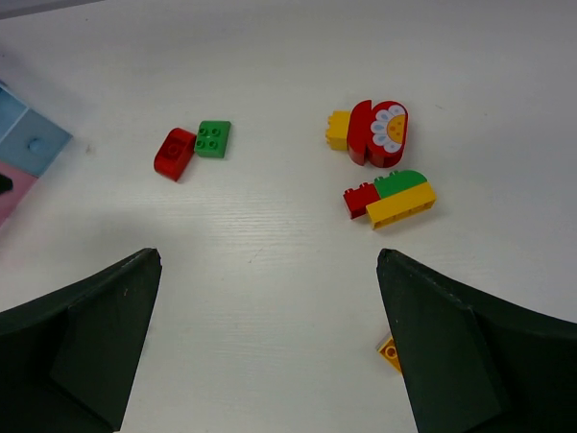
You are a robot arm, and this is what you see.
gripper advance to level with the red lego at pixel <175, 155> (cm): 25.3
the green brick at pixel <210, 143> left-right relation to gripper: left
gripper advance to level with the yellow brick at pixel <388, 210> (cm): 15.0
the green brick at pixel <210, 143> depth from viewpoint (cm): 44.0
the red lego at pixel <175, 155> left-right relation to gripper: left
the yellow brick at pixel <388, 210> sideways distance from gripper (cm; positive means right): 11.4
